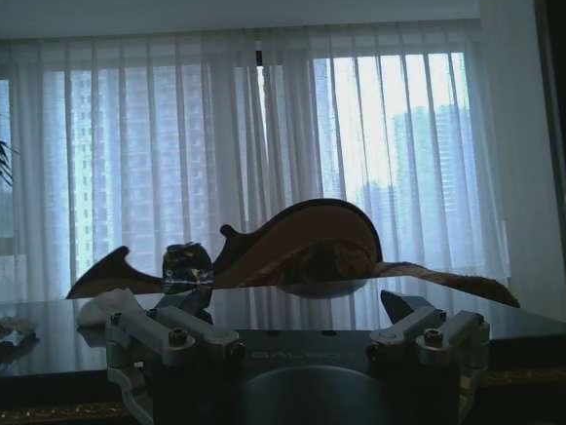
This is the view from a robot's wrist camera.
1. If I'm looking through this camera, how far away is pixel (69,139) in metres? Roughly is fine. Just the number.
2.6
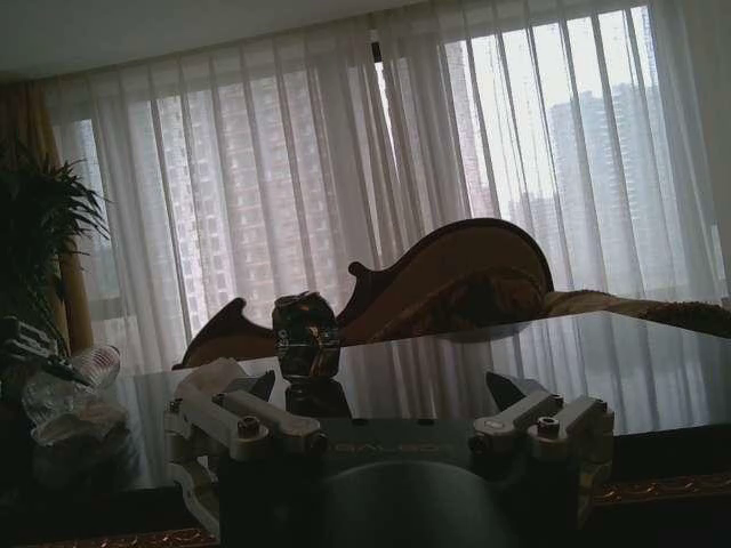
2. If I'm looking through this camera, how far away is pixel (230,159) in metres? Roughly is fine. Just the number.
2.6
